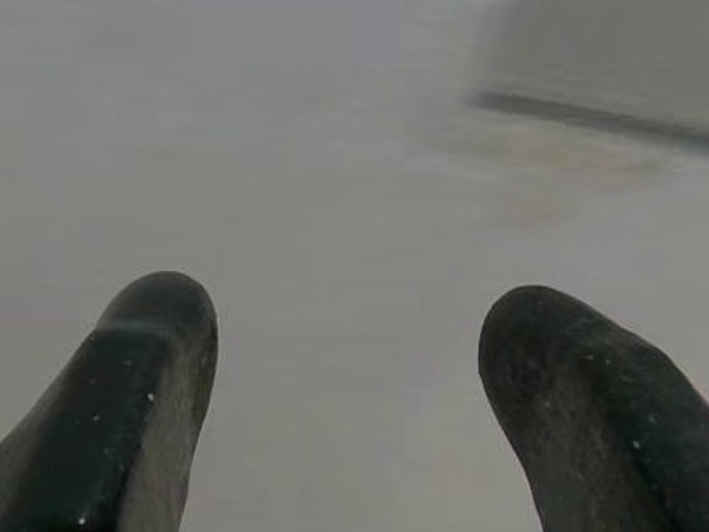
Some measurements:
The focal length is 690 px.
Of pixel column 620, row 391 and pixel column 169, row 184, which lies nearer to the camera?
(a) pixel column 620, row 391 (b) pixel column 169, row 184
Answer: a
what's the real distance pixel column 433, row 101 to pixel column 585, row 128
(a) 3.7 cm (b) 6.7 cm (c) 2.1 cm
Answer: b
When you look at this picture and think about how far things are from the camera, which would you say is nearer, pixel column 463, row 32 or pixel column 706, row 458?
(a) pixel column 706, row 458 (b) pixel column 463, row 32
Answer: a
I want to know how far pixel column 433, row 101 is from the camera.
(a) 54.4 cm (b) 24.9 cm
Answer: b
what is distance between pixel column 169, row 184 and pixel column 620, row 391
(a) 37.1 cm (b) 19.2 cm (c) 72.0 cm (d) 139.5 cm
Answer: b
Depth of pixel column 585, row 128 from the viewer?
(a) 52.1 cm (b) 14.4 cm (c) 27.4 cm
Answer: c
